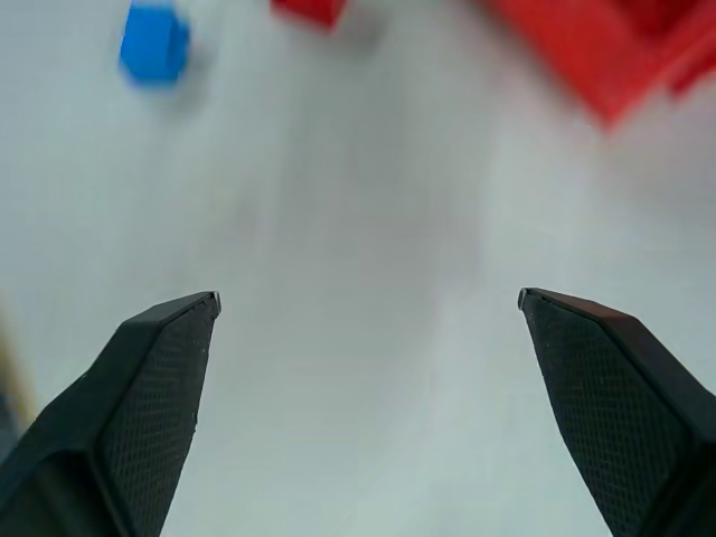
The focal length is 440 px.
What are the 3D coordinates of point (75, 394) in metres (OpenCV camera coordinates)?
(-0.038, 0.018, 0.061)

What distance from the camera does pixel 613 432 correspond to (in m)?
0.07

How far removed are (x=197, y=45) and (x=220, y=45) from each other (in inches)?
0.45

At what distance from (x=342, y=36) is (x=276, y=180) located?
0.271ft

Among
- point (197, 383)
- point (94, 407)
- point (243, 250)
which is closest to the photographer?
point (94, 407)

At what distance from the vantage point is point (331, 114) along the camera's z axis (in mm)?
202

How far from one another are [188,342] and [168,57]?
0.505ft

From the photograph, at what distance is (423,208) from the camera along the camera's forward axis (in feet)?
0.61

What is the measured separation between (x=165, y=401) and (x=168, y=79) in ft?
0.55

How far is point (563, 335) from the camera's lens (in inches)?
3.36

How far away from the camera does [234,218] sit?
186 mm

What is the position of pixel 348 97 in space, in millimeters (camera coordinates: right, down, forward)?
(-1, -78, 204)

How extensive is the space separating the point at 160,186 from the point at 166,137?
2.5 cm

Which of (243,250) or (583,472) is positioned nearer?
(583,472)

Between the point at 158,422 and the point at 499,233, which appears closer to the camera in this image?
the point at 158,422

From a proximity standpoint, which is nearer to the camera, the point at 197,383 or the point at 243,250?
the point at 197,383

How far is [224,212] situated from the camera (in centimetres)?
18.7

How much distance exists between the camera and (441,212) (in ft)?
0.61

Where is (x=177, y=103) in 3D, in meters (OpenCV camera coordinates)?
(-0.080, -0.076, 0.204)

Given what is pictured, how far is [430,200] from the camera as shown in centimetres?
18.7

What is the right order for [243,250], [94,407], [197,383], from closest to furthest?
[94,407] → [197,383] → [243,250]

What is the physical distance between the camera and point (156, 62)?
7.34 inches

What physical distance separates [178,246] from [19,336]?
68 millimetres
